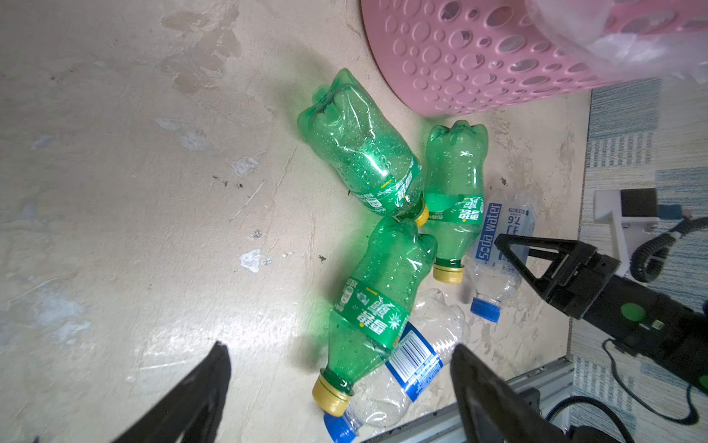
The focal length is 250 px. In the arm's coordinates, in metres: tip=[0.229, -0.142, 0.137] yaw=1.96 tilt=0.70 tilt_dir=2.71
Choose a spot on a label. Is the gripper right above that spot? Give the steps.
Label: at (365, 306)
Spot straight below the gripper: (256, 279)
Error right in the image ≈ 0.073 m
Error up in the image ≈ -0.020 m
Image right, in the arm's axes = (cos(yaw), sin(yaw)) = (cos(1.96), sin(1.96)) = (-0.379, 0.925)
Image up, in the arm's axes = (-sin(yaw), cos(yaw)) = (-0.925, -0.379)
Move = error right × image right + error up × image up = 0.073 × (-0.379, 0.925) + (-0.020) × (-0.925, -0.379) = (-0.009, 0.075) m
New position = tip + move = (0.229, -0.142) + (-0.009, 0.075) = (0.220, -0.067) m
Distance to move = √((-0.009)² + 0.075²) = 0.076 m
Lined up (within 0.02 m)? 0.076 ≥ 0.02, so no
